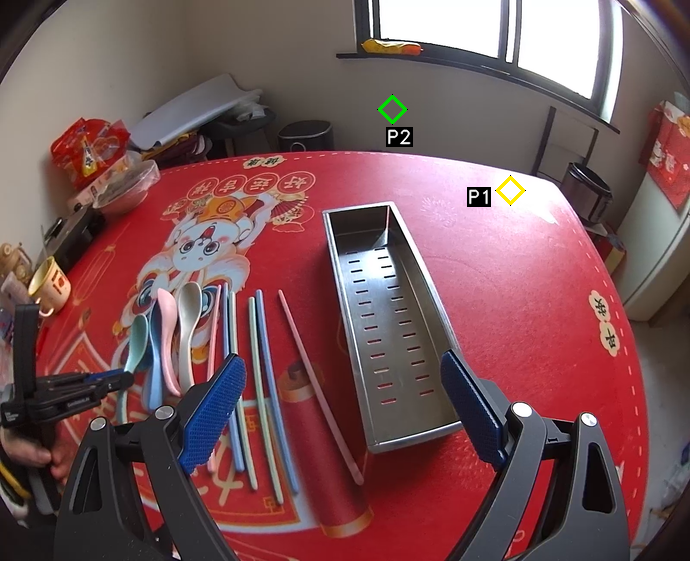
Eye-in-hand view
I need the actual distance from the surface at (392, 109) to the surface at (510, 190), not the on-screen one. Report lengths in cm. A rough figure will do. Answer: 83
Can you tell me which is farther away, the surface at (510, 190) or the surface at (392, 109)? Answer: surface at (392, 109)
